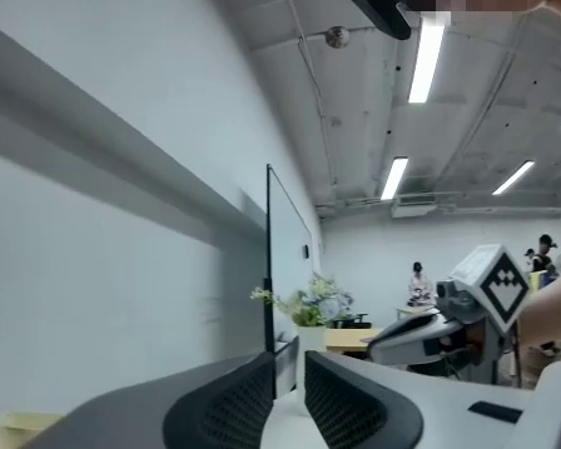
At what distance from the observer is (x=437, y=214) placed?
4535 mm

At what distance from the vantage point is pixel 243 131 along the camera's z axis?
1.207 m

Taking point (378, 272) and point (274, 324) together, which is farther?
point (378, 272)

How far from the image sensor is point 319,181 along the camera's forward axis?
13.273ft

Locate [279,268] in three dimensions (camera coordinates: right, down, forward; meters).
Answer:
(-0.004, 0.217, 0.917)

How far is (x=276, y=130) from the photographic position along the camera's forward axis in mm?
2086

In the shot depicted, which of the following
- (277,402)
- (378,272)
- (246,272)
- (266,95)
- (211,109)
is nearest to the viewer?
(277,402)

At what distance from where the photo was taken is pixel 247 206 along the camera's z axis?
1.061m

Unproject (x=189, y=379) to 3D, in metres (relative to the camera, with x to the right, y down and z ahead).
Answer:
(-0.041, 0.066, 0.061)

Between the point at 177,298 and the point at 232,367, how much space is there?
2.412 ft

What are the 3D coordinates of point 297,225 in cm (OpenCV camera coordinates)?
(13.5, 0.8, 151.3)

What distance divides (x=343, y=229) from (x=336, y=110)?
3.555m

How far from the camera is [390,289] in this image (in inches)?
169.98

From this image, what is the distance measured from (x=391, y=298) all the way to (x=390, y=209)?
100.88 inches

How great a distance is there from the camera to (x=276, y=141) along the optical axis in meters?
2.001

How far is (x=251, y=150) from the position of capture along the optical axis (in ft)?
4.212

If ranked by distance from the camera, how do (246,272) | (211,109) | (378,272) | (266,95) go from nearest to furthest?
(211,109) → (246,272) → (266,95) → (378,272)

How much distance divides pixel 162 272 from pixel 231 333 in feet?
1.821

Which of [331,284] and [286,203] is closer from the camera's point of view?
[331,284]

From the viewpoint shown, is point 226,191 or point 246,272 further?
point 246,272

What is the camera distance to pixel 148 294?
54.7 cm

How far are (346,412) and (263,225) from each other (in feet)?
3.941

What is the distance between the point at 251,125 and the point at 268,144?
15.08 inches
